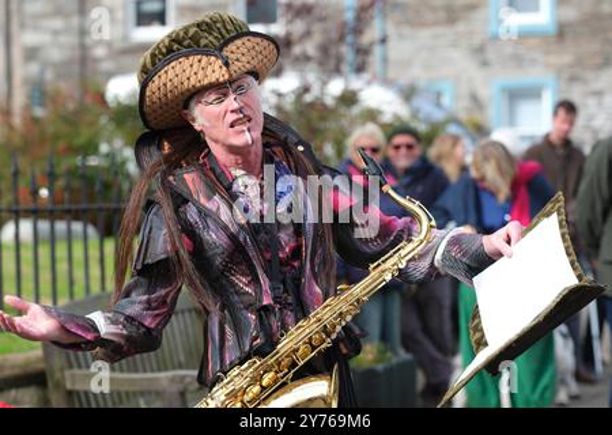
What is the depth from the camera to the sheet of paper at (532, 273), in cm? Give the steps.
Edges: (555, 212), (492, 350)
Actual span parallel to the image plane ≈ 39.1 cm
Span in pixels = √((555 - 492)² + (350 - 212)²) = 152 px
Focal length ≈ 2320 px
Depth = focal length · actual span / span in pixels = 2320 · 39.1 / 152 = 596.8 cm
